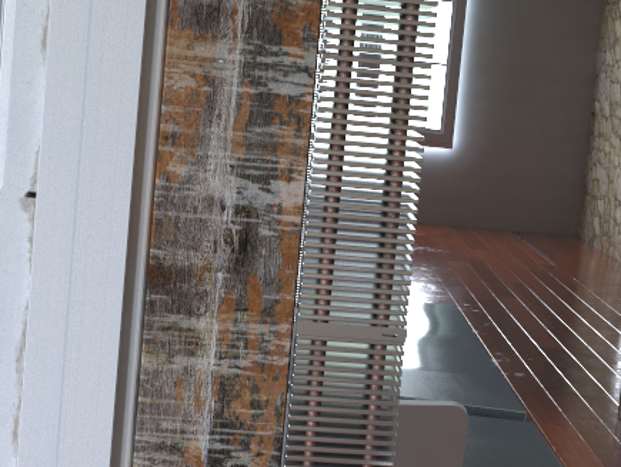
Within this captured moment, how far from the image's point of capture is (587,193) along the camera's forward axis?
10946 mm

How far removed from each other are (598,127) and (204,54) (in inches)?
386

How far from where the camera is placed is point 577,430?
16.3 ft

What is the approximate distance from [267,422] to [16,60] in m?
0.45

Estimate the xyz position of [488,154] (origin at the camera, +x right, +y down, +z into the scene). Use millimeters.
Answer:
(1571, -691, 11031)

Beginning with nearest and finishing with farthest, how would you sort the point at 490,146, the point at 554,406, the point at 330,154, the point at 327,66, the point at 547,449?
the point at 327,66
the point at 330,154
the point at 547,449
the point at 554,406
the point at 490,146

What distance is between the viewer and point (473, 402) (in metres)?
2.72

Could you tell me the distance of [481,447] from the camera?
240 cm

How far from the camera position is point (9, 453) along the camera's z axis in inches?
53.5

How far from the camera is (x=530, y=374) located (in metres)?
5.82

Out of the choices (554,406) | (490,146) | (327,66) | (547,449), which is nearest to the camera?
(327,66)

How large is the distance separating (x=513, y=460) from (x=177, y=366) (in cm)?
116

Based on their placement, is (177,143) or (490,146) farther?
(490,146)

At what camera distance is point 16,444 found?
1.36m

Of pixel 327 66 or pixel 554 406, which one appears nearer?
pixel 327 66

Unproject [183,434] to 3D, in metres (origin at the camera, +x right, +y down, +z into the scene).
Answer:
(-0.13, 0.21, 1.34)

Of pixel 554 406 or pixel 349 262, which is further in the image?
pixel 554 406

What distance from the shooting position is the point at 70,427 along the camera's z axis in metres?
1.35

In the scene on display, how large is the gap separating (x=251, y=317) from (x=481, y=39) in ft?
32.3

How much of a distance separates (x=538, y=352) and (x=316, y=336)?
5165 mm

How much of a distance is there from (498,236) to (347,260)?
9476mm

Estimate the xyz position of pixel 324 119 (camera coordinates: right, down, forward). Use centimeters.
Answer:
(1, -11, 127)

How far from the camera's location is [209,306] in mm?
1319
